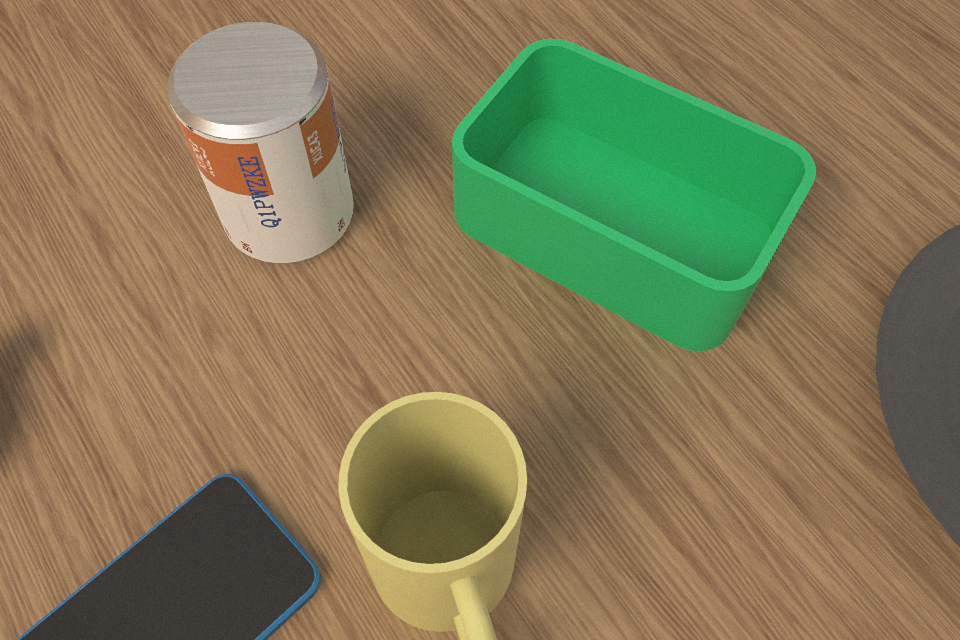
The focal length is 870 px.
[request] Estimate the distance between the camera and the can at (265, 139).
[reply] 0.390 meters
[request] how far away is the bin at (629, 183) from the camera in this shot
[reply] 0.506 meters
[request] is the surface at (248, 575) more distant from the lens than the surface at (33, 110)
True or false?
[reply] false
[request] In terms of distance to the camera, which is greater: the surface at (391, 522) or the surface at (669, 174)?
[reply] the surface at (669, 174)
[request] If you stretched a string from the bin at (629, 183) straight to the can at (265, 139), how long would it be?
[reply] 0.217 meters
